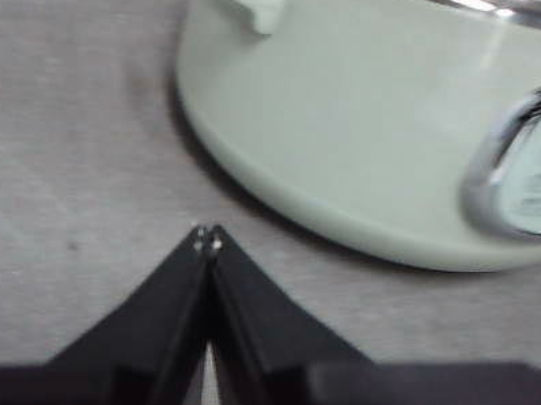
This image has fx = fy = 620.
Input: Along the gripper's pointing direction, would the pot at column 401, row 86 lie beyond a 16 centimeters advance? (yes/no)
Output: No
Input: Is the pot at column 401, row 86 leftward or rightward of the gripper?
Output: Right
